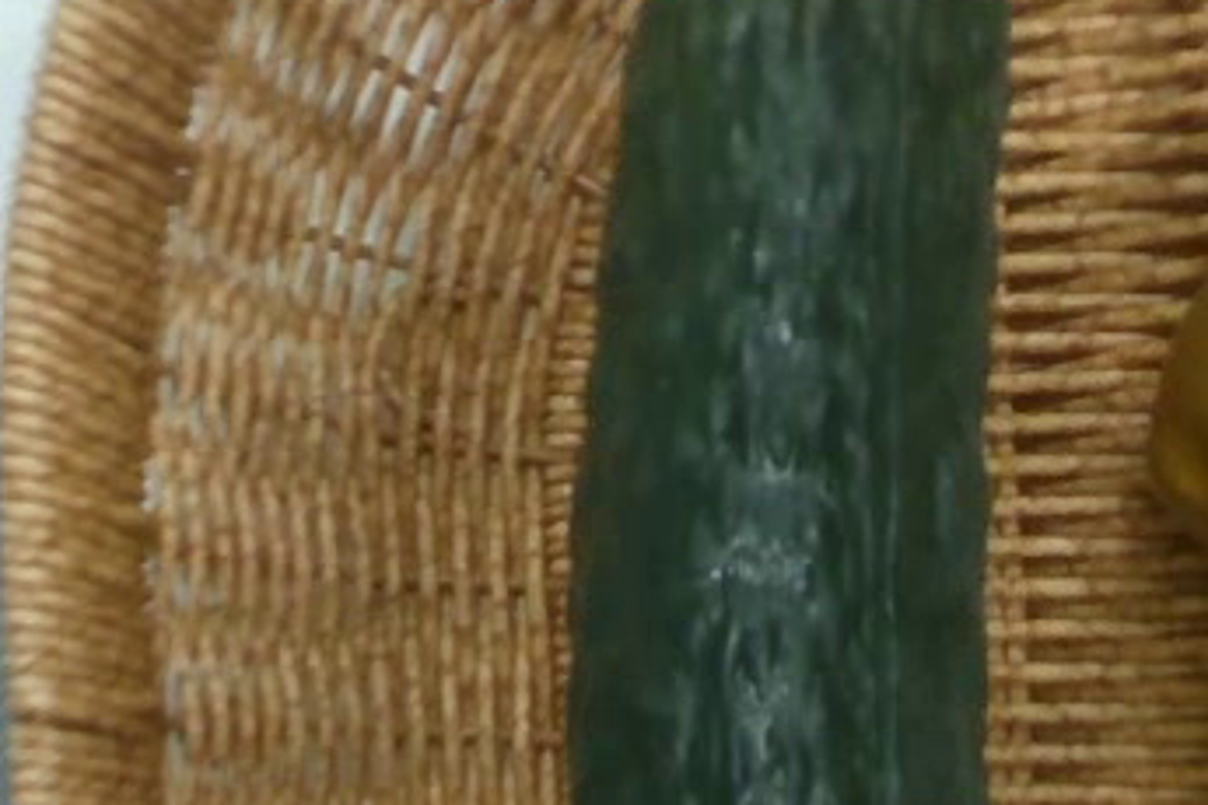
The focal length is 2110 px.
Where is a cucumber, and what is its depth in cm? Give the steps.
Location: (782, 491)
Endpoints: (577, 599), (983, 609)
Span in pixels = √((983 − 577)² + (609 − 599)²) = 406 px
Actual span ≈ 3.0 cm
Distance = focal length × actual span / span in pixels = 2110 × 3.0 / 406 = 15.6 cm
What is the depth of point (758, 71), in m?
0.155
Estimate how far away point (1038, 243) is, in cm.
26.4
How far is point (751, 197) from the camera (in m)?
0.154
